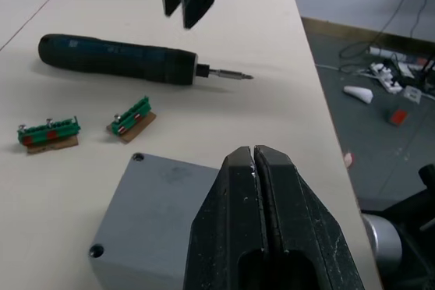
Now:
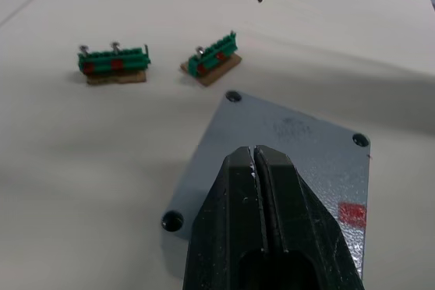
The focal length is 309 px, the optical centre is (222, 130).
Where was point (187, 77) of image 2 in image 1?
[112, 136]
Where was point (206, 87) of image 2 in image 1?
[127, 143]
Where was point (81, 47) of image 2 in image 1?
[20, 126]
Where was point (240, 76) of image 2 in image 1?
[154, 132]
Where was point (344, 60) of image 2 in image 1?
[239, 106]
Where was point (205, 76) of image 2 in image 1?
[126, 134]
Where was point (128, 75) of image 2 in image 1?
[62, 141]
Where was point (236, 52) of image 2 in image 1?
[151, 111]
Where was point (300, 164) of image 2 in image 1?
[183, 198]
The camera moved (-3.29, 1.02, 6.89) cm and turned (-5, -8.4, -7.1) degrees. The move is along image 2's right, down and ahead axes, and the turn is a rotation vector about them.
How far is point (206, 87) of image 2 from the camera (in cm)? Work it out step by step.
Same point in image 1: (127, 143)
Lens distortion: small
Without the rotation = (127, 143) rotated by (5, 8.4, 7.1) degrees = (175, 107)
Disparity in x = 175 - 206 = -31 px
Pixels from centre = 175 - 222 = -47 px
Depth = (focal length * move right - pixels from centre * move ahead) / disparity = (309 * (-3.29) - (-47) * 6.89) / (-31) = (-1016.61 - (-323.83)) / (-31) = -692.78 / (-31) = 22.3 cm
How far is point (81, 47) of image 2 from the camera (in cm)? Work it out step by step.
Same point in image 1: (20, 126)
Lens distortion: small
Without the rotation = (20, 126) rotated by (5, 8.4, 7.1) degrees = (81, 80)
Disparity in y = 80 - 47 = 33 px
Pixels from centre = 80 - 130 = -50 px
Depth = (focal length * move down - pixels from centre * move ahead) / disparity = (309 * 1.02 - (-50) * 6.89) / 33 = (315.18 - (-344.5)) / 33 = 659.68 / 33 = 20.0 cm
